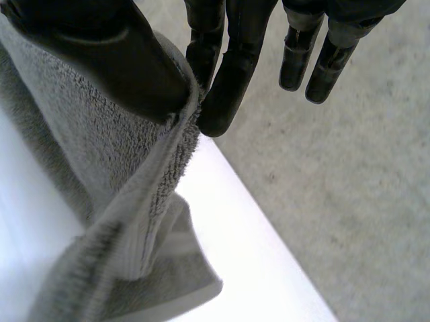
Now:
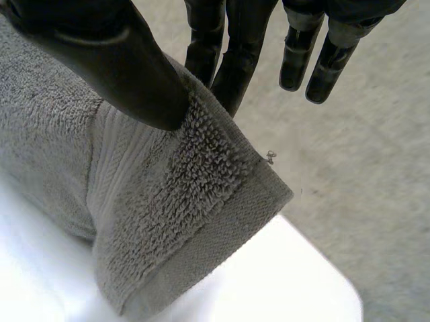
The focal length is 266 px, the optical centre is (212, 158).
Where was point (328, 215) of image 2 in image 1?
[344, 268]
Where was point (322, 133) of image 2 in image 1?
[354, 181]
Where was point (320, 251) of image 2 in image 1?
[327, 303]
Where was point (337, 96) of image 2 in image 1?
[379, 146]
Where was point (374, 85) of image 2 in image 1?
[422, 143]
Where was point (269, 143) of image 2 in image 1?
[294, 178]
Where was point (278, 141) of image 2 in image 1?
[304, 178]
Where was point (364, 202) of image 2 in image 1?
[386, 263]
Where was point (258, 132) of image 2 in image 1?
[284, 164]
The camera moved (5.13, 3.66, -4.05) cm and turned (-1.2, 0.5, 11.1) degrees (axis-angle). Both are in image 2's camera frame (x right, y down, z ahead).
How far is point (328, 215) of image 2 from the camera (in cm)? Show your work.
Match in image 1: (344, 268)
Lens distortion: small
With the camera's turn undone = (344, 268) rotated by (1.2, -0.5, -11.1) degrees = (358, 234)
Shift in x = 358 − 328 = 30 px
Pixels from centre = 358 − 212 = 146 px
Depth = (focal length × move right − pixels from centre × move ahead) / shift = (266 × 5.13 − 146 × (-4.05)) / 30 = (1364.58 − (-591.3)) / 30 = 1955.88 / 30 = 65.2 cm
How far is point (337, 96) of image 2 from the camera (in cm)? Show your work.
Match in image 1: (379, 146)
Lens distortion: small
With the camera's turn undone = (379, 146) rotated by (1.2, -0.5, -11.1) degrees = (370, 109)
Shift in x = 370 − 337 = 33 px
Pixels from centre = 370 − 212 = 158 px
Depth = (focal length × move right − pixels from centre × move ahead) / shift = (266 × 5.13 − 158 × (-4.05)) / 33 = (1364.58 − (-639.9)) / 33 = 2004.48 / 33 = 60.7 cm
